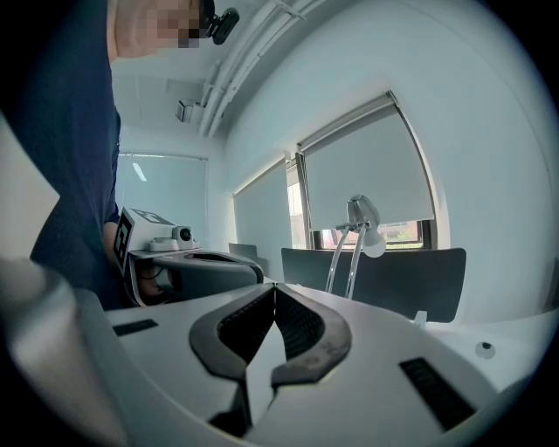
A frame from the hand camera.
Query: Is the distance from the camera to the spot at pixel (387, 129) greater than the distance to the spot at pixel (247, 234)? Answer yes or no.
Result: No
Query: I wonder if the spot at pixel (376, 227) is further away from the camera than the spot at pixel (262, 131). Answer yes or no.
Result: No
Query: Check whether the distance from the camera to the spot at pixel (163, 257) exceeds 6.6 centimetres. Answer yes or no.
Result: Yes
Query: Report the depth value at the spot at pixel (305, 169). Measure in cm. Tell me briefly.
Result: The spot at pixel (305, 169) sits about 97.5 centimetres away.
Query: what is distance of the spot at pixel (283, 211) to the camera
Measure in cm. Tell me briefly.
Result: Roughly 110.9 centimetres.
